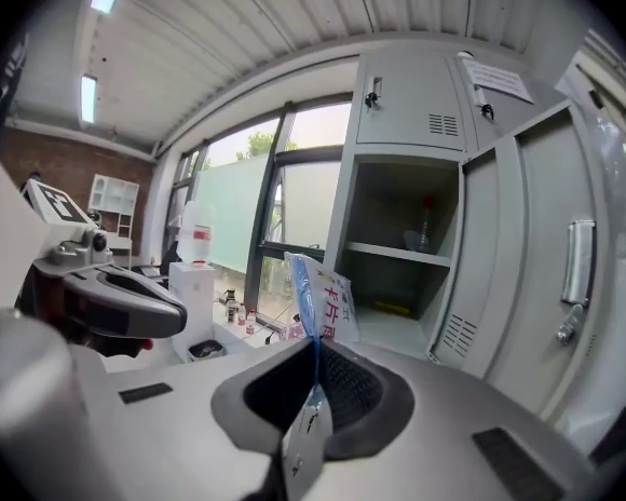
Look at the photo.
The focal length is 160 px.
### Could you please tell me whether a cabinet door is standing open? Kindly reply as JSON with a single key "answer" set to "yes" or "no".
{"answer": "yes"}

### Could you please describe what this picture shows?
A gripper holds a plastic packet with printed characters in front of an open grey metal cabinet, in a room with large windows and a brick wall.

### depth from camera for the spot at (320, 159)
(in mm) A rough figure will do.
The spot at (320, 159) sits 1231 mm from the camera.

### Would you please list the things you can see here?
A gripper, a plastic packet, a grey cabinet, windows, a water dispenser, bottles on the floor, ceiling lights and part of a robot.

